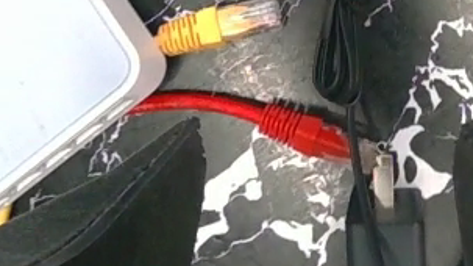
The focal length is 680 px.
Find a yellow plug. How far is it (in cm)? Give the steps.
Location: (211, 27)
Opposite edges: (158, 44), (279, 6)
Span in the image = √((279 − 158)² + (44 − 6)²) = 127 px
Actual span ≈ 4.5 cm
Distance from the camera = focal length × actual span ÷ span in the image = 680 × 4.5 ÷ 127 = 24.1 cm
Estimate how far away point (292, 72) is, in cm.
24.9
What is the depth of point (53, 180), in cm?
26.3
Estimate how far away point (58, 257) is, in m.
0.075
